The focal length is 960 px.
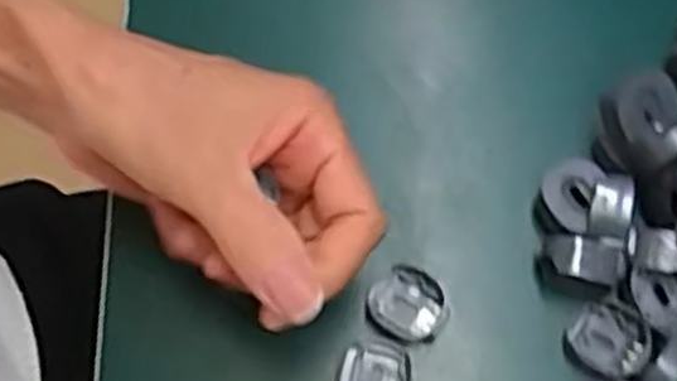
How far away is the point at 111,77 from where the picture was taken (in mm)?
294

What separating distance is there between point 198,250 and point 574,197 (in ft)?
0.46

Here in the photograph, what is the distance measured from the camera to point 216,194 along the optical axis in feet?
0.93

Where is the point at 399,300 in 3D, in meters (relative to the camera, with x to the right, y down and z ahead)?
(0.022, 0.041, 0.355)

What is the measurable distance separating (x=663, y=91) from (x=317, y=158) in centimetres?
13.0

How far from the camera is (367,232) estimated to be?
0.30 metres

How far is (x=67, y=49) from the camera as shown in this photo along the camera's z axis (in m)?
0.30

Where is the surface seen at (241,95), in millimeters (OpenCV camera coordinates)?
(-30, -29, 298)

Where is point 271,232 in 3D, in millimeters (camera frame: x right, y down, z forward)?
(-19, 12, 281)

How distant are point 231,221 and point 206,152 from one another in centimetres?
2.3

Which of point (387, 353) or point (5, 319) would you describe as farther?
point (5, 319)

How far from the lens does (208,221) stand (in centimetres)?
28.6

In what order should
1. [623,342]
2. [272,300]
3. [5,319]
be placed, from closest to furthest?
[272,300]
[623,342]
[5,319]

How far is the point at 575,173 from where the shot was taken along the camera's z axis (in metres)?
0.35

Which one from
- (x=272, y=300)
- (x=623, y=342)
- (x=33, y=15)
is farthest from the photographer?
(x=623, y=342)

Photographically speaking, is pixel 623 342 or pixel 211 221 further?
pixel 623 342

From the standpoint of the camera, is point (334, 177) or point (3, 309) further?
point (3, 309)

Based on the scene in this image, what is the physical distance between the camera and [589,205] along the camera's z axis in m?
0.35

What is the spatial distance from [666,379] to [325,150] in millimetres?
138

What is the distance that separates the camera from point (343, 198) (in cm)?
30.1

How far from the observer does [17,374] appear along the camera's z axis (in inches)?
16.48

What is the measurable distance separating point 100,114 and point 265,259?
6.8 centimetres

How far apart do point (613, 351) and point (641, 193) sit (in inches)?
2.29
